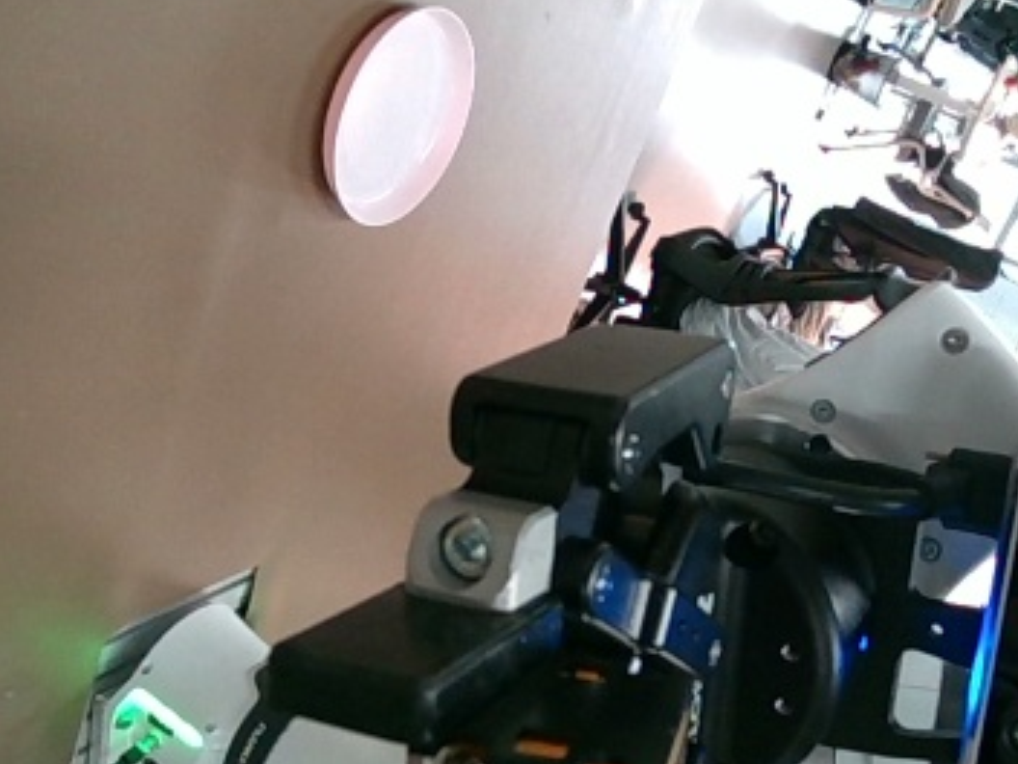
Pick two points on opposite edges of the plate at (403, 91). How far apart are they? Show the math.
Physical size ≈ 18.2 cm
Opposite edges: (362, 220), (434, 6)
Apparent size = √((434 - 362)² + (220 - 6)²) = 226 px
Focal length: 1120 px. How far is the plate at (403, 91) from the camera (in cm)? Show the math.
Distance from the camera = focal length · physical size / apparent size = 1120 · 18.2 / 226 = 90.2 cm
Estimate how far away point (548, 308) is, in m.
1.47
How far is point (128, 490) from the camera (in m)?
0.86
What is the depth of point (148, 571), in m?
0.93
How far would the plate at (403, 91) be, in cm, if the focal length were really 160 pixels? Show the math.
Distance from the camera = focal length · physical size / apparent size = 160 · 18.2 / 226 = 12.9 cm
